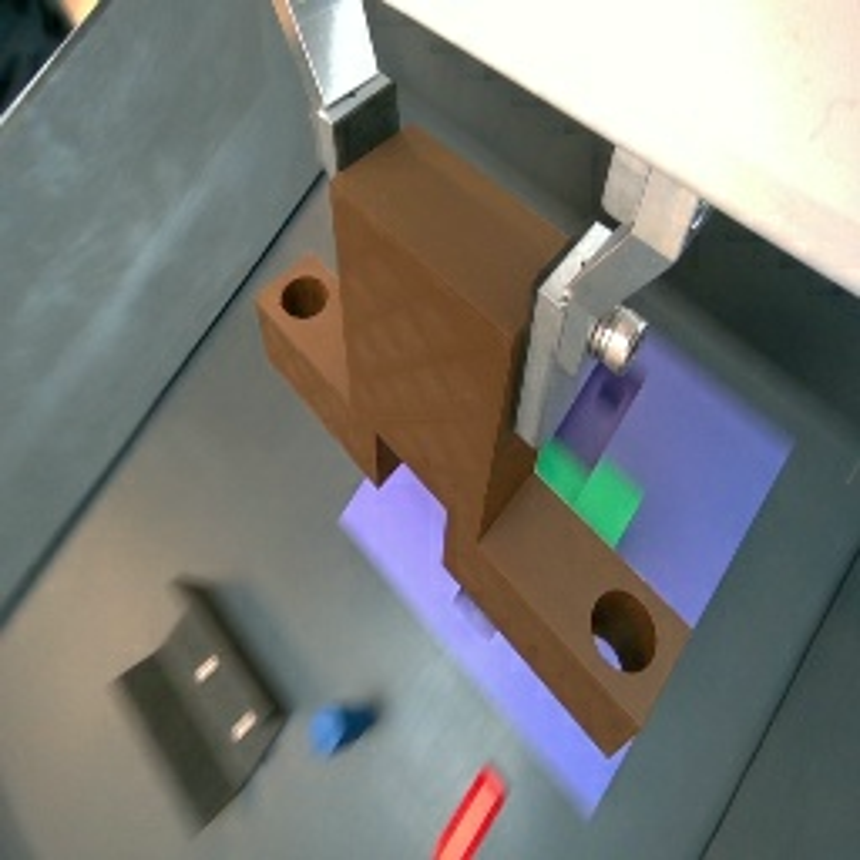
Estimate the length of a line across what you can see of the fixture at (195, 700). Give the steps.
True size ≈ 9.5 cm
Endpoints: (146, 733), (252, 663)
Size in pixels = √((252 − 146)² + (733 − 663)²) = 127 px
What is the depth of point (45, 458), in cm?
49.3
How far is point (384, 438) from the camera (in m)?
0.173
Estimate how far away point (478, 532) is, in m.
0.154
